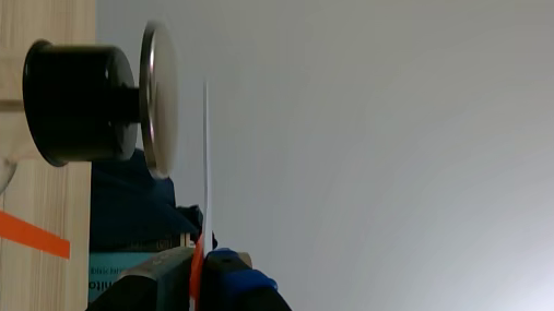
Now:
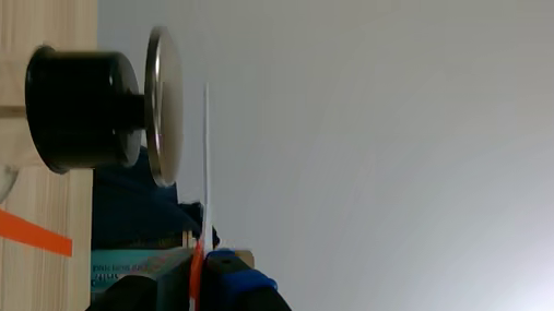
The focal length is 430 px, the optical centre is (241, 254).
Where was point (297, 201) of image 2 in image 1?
[295, 204]
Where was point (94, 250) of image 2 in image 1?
[92, 253]
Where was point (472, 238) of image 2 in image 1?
[469, 241]
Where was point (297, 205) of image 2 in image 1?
[295, 209]
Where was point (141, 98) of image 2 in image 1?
[136, 91]
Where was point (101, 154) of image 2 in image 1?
[97, 147]
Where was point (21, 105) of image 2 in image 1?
[19, 99]
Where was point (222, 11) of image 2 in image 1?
[219, 16]
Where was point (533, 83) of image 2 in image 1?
[527, 86]
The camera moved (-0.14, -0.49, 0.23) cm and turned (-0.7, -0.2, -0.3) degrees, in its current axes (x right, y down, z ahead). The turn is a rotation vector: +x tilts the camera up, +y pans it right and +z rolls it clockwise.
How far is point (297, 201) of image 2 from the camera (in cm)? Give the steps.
In image 1: (295, 204)
Lens distortion: small
Corrected for the turn = (295, 204) rotated by (0.7, 0.2, 0.3) degrees = (297, 199)
Disparity in y = 199 - 201 = -2 px, too small to triangulate
Depth ≈ 108.6 cm
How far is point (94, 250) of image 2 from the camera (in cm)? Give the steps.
In image 1: (92, 253)
Lens distortion: small
Corrected for the turn = (92, 253) rotated by (0.7, 0.2, 0.3) degrees = (94, 247)
Disparity in y = 247 - 250 = -3 px, too small to triangulate
Depth ≈ 56.6 cm
